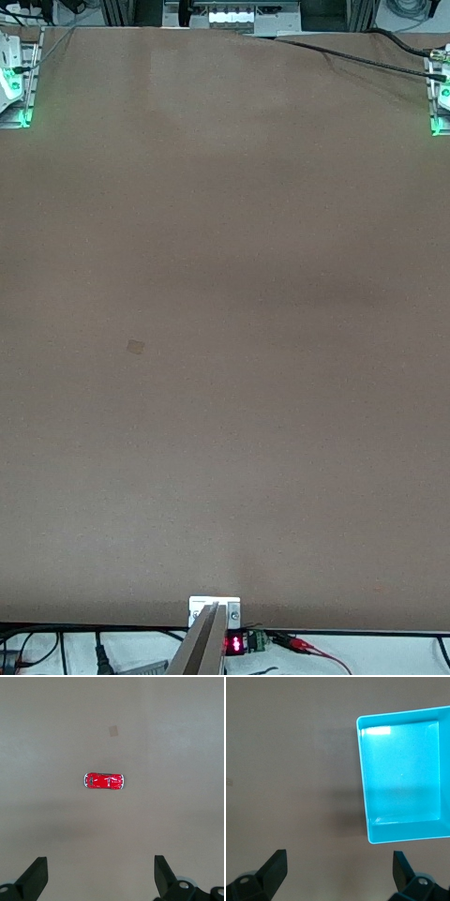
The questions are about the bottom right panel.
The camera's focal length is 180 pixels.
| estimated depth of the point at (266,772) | 0.57 m |
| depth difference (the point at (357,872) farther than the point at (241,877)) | 0.48 m |
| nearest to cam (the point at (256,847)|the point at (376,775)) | the point at (376,775) |
